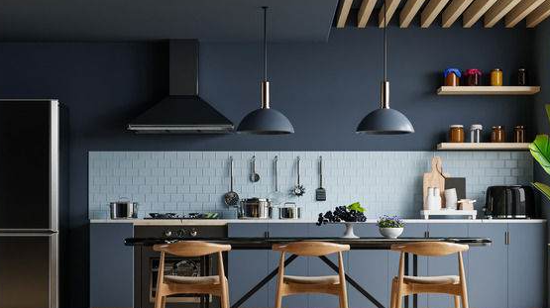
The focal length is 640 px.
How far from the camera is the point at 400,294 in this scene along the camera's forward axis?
15.2ft

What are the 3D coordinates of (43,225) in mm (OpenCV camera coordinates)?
(-2209, 680, 6083)

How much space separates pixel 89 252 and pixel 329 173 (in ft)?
8.49

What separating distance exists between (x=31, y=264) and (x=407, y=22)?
441cm

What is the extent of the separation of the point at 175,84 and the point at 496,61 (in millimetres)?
3362

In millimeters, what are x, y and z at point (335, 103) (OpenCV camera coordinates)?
(638, -532, 6764)

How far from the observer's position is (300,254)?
15.1 feet

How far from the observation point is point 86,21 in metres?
5.92

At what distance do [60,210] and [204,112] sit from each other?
5.83ft

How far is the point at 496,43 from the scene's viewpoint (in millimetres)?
6765

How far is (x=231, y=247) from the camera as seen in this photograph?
15.4 ft

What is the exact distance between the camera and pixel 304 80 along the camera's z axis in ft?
22.3

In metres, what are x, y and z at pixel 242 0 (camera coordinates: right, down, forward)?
(-0.27, -1.27, 5.33)

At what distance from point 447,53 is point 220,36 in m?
2.39

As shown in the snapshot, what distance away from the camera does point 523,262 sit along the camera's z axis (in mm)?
6100

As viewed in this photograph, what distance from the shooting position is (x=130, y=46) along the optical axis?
679 cm

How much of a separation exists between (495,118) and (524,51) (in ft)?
2.54

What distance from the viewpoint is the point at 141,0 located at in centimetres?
531
